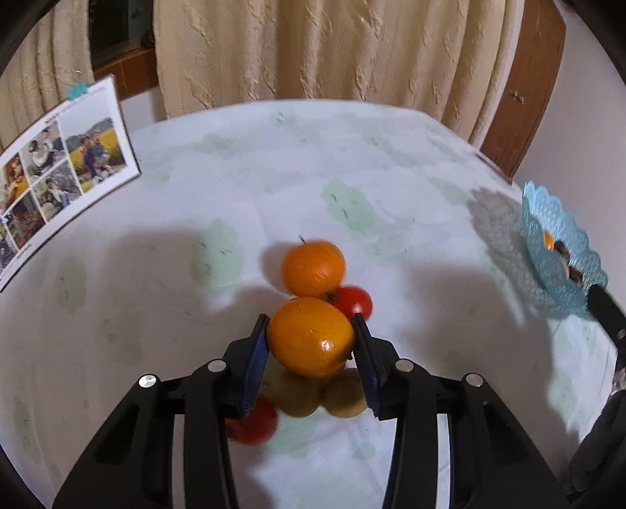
Query: How do the point at (249, 125) and the point at (259, 56) compare, which is closer to the camera?
Result: point at (249, 125)
Query: Is the point at (295, 152) more than 40cm from where the picture was taken?
Result: no
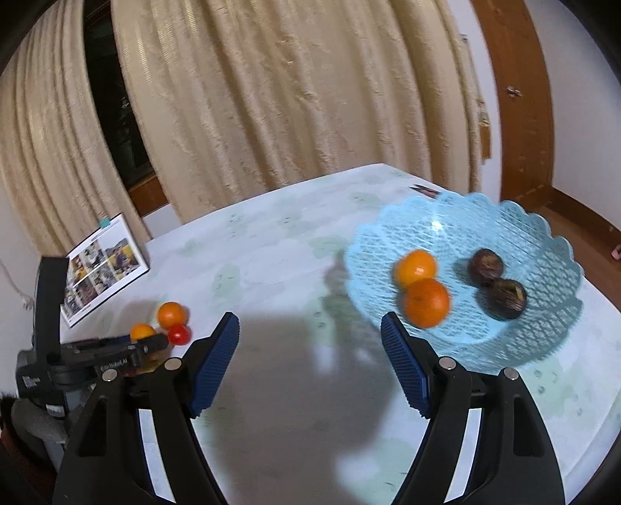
Query: How do the point at (381, 178) and the point at (483, 166) compare, which is closer to the camera?
Result: point at (381, 178)
Query: Is the point at (215, 145) more than 90cm from where the picture was taken?
Result: no
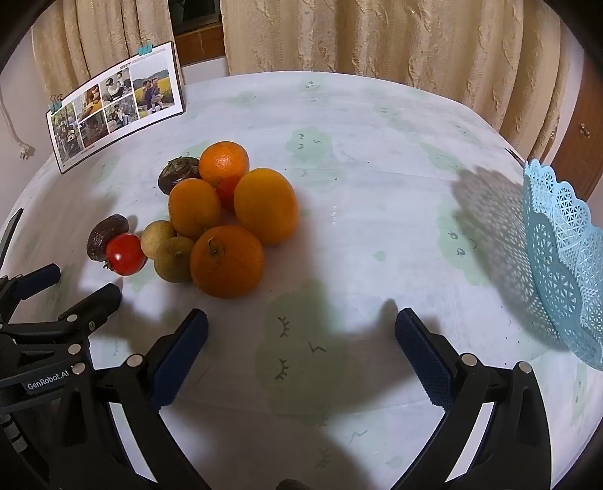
Query: How do the point at (311, 224) and the point at (247, 408) compare, which is closer to the camera?
Result: point at (247, 408)
Query: Is the point at (253, 277) more than 6cm from where the picture was taken?
Result: yes
